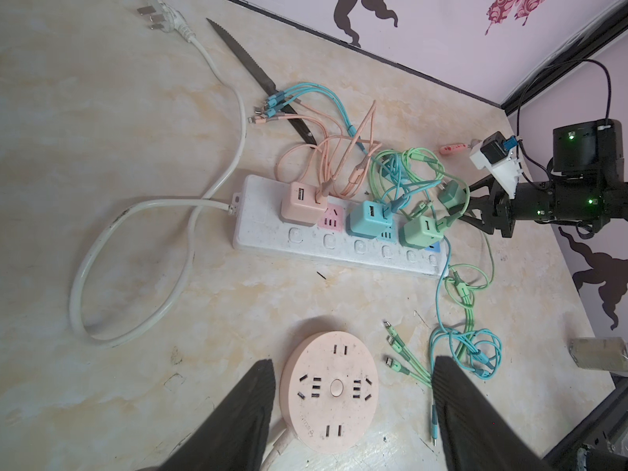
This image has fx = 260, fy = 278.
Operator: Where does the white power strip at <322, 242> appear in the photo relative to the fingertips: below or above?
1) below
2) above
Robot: 2
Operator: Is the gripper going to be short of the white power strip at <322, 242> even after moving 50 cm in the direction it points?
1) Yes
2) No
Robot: 2
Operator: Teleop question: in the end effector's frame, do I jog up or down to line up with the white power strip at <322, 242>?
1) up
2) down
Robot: 2
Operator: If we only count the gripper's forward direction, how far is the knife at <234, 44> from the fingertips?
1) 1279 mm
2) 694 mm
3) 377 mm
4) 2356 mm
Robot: 3
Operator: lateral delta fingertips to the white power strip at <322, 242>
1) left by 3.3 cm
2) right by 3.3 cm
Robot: 1
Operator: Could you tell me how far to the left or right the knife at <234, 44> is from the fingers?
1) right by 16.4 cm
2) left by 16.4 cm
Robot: 2
